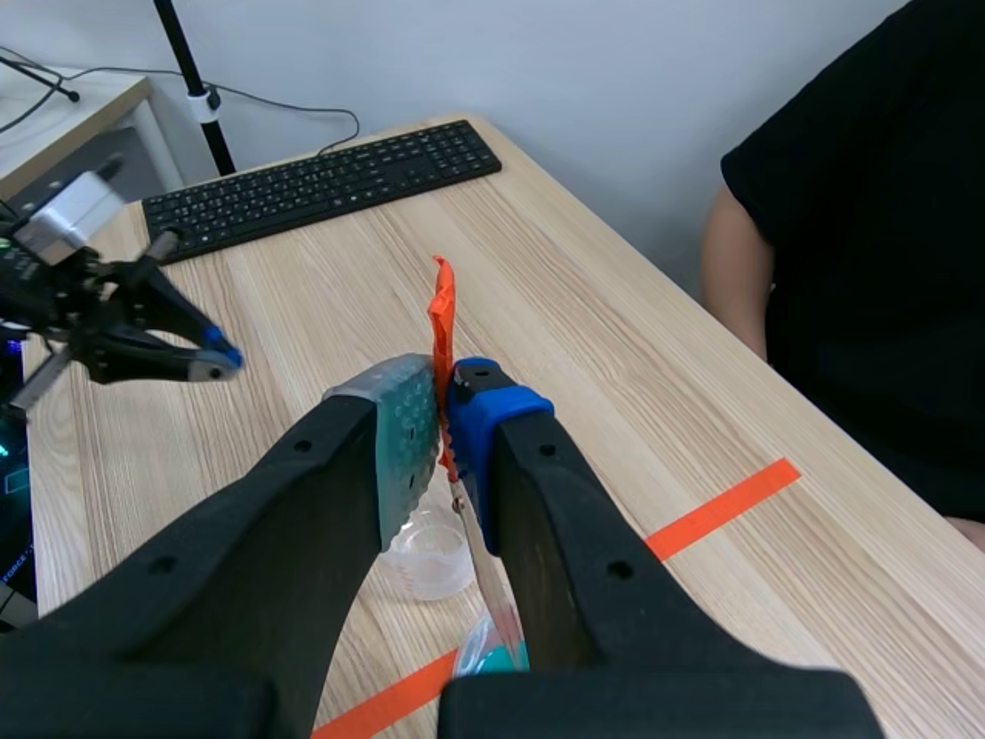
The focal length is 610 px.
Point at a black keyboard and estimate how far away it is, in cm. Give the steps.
Position in the image: (325, 183)
Edge pixels: (147, 234), (485, 143)
Span in pixels = sqrt((485 - 147)**2 + (234 - 143)**2) = 350 px
Actual span ~ 41.7 cm
Distance from the camera = focal length * actual span / span in pixels = 610 * 41.7 / 350 = 72.7 cm
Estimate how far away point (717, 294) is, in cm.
72.3
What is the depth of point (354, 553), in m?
0.098
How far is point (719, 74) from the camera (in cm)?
77.5
